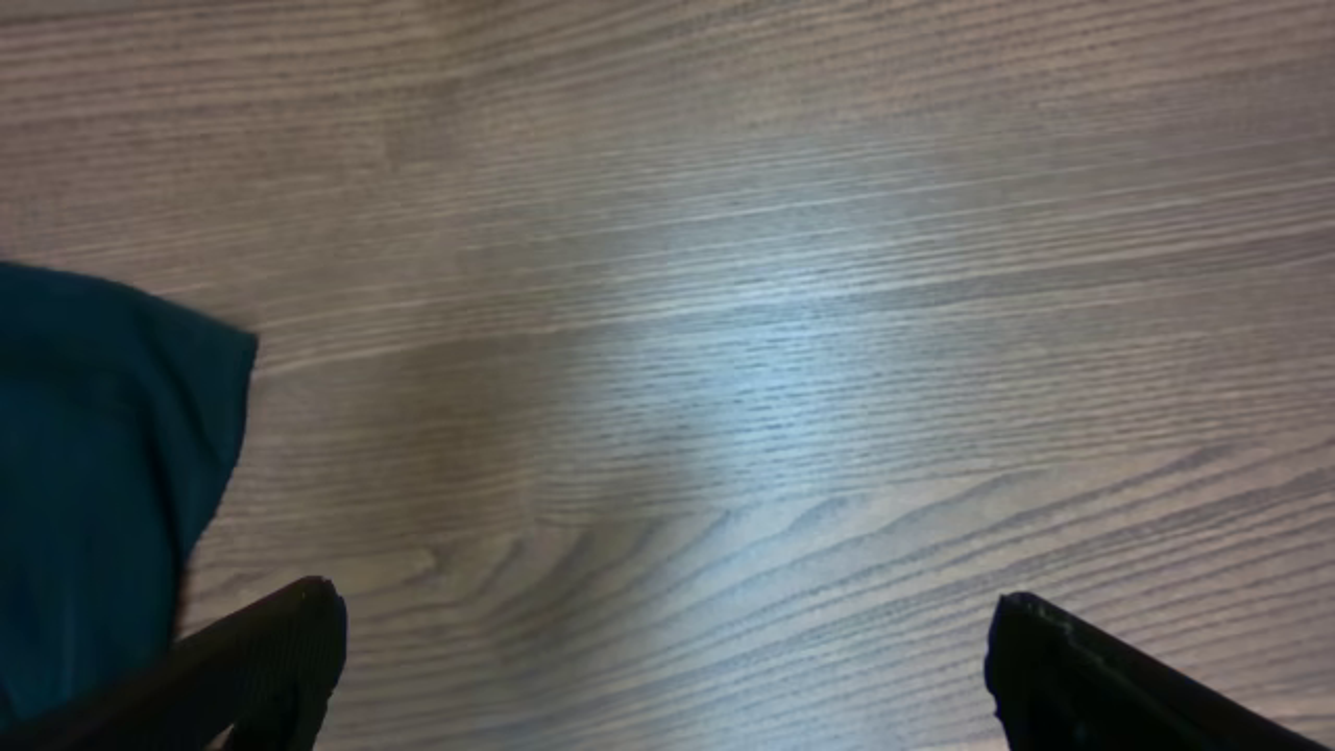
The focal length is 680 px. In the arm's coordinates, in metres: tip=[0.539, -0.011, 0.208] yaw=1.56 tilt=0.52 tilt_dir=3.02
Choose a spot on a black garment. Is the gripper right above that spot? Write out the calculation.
Black garment: at (122, 368)
Spot straight below the gripper: (638, 482)
Offset right in the image ≈ -0.220 m
Offset up in the image ≈ 0.048 m
Image right, in the arm's axes = (cos(yaw), sin(yaw)) = (cos(1.56), sin(1.56)) = (0.011, 1.000)
Image up, in the arm's axes = (-sin(yaw), cos(yaw)) = (-1.000, 0.011)
Move = offset right × image right + offset up × image up = -0.220 × (0.011, 1.000) + 0.048 × (-1.000, 0.011) = (-0.050, -0.219) m
New position = tip + move = (0.539, -0.011) + (-0.050, -0.219) = (0.489, -0.230) m
Distance to move = √((-0.050)² + (-0.219)²) = 0.225 m
Lined up (within 0.02 m)? 0.225 ≥ 0.02, so no
